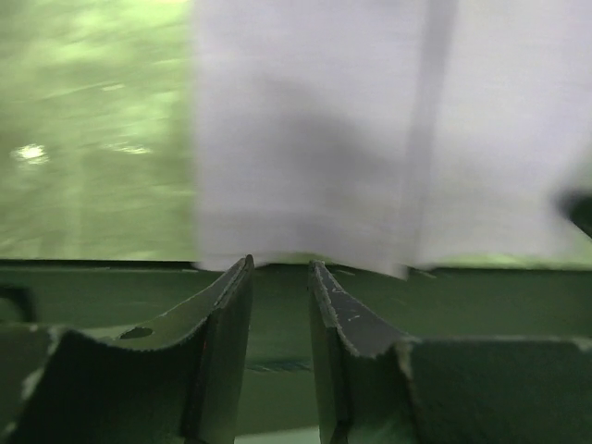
Prompt: What's the depth of the spot at pixel <119, 132> in this frame?
Response: About 155 mm.

Prompt: How far from the camera would you say the spot at pixel <493, 251> is?
Response: Close to 225 mm.

Prompt: depth of the spot at pixel <126, 117>
Response: Roughly 154 mm from the viewpoint.

